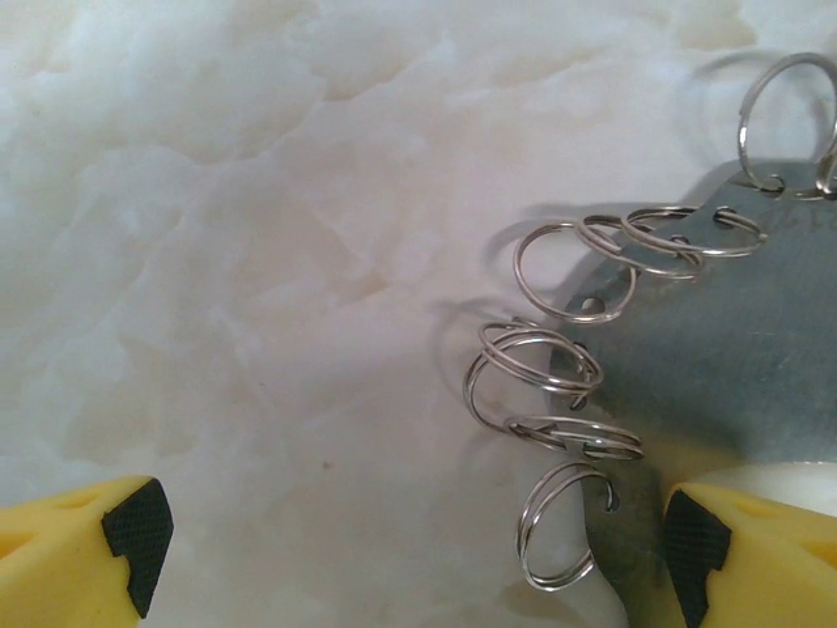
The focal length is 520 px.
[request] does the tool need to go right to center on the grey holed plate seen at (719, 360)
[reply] yep
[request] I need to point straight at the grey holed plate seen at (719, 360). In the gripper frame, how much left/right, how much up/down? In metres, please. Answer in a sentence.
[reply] In the gripper's frame, pointing the fingers straight at the grey holed plate seen at (719, 360) calls for a shift of 0.057 m right and 0.023 m up.
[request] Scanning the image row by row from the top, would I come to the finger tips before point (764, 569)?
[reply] Yep.
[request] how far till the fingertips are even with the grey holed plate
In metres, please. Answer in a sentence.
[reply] In the pointing direction, the distance still to close between the jaws and the grey holed plate is 0.013 m.
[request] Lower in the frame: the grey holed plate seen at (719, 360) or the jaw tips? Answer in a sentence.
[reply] In the frame, the jaw tips appear lower than the grey holed plate seen at (719, 360).
